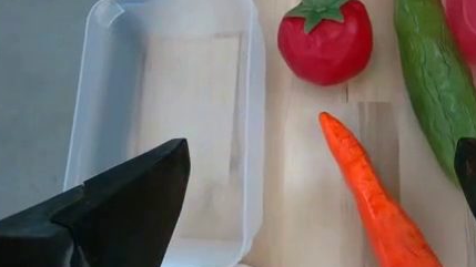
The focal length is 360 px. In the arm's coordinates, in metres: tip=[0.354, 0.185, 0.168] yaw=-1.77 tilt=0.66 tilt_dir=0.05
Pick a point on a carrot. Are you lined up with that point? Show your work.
Carrot: pixel (381, 205)
Where the gripper would land if lowered vertically: (347, 182)
Gap right in the picture ≈ 0.022 m
Gap up in the picture ≈ -0.016 m
Picture right, in the arm's axes = (cos(yaw), sin(yaw)) = (cos(-1.77), sin(-1.77)) = (-0.198, -0.980)
Picture up, in the arm's axes = (-sin(yaw), cos(yaw)) = (0.980, -0.198)
Move = gap right * picture right + gap up * picture up = 0.022 * (-0.198, -0.980) + (-0.016) * (0.980, -0.198) = (-0.020, -0.018) m
Target = tip + move = (0.354, 0.185) + (-0.020, -0.018) = (0.334, 0.167) m
Length of the move = sqrt((-0.020)^2 + (-0.018)^2) = 0.027 m
Lined up (within 0.02 m)? 0.027 >= 0.02, so no
